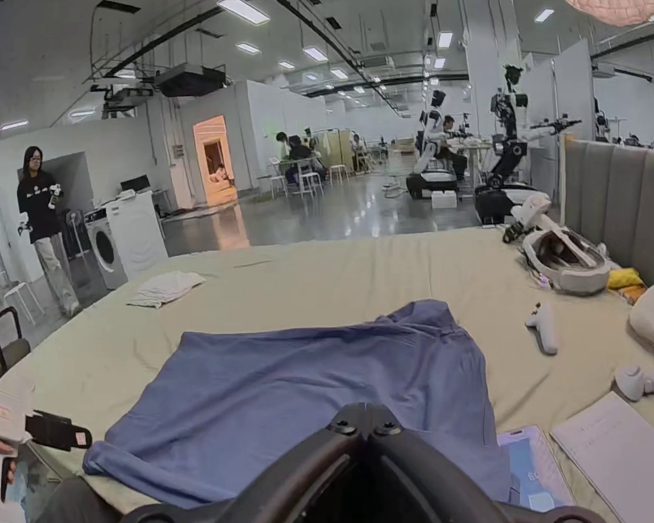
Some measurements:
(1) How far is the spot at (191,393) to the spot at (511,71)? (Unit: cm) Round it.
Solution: Roughly 312 centimeters
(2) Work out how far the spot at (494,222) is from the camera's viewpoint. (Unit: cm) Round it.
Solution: Roughly 244 centimeters
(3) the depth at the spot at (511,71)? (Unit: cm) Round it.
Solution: Roughly 203 centimeters
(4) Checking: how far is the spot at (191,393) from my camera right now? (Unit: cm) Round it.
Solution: Roughly 51 centimeters
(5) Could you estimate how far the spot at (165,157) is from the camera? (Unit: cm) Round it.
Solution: Roughly 696 centimeters
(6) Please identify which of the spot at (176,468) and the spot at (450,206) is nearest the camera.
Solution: The spot at (176,468)
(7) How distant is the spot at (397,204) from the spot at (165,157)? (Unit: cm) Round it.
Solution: Roughly 627 centimeters
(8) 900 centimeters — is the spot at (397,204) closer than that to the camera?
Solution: Yes
